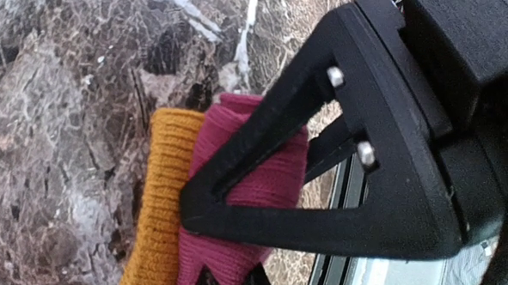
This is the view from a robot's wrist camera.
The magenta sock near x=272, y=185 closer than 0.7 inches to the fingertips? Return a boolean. false
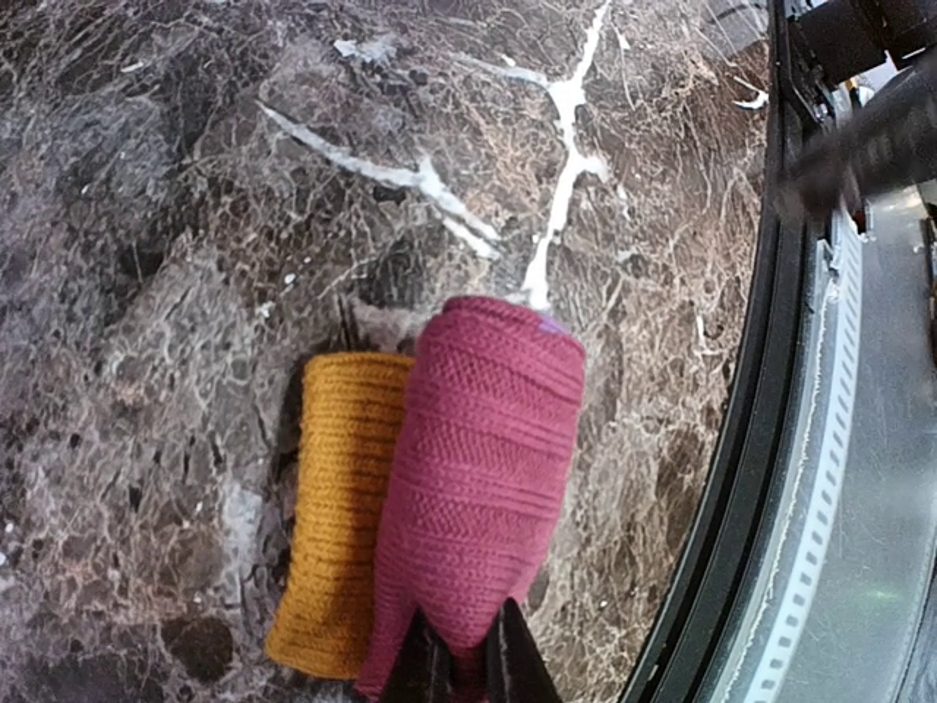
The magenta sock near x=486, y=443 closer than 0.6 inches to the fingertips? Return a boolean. false
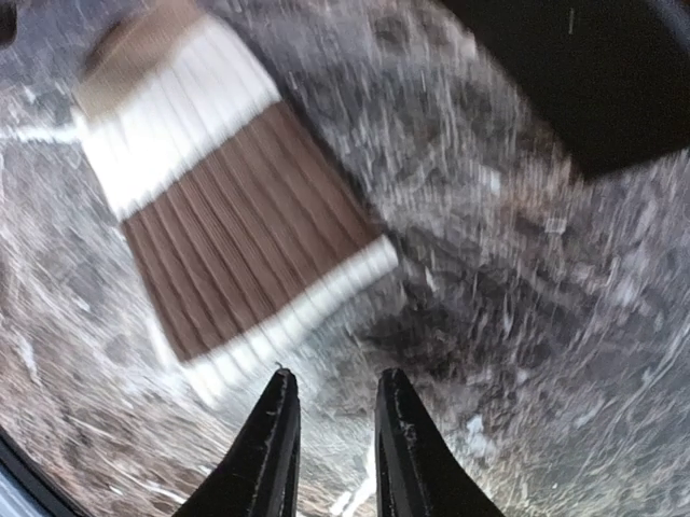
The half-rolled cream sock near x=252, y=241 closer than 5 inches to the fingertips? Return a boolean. true
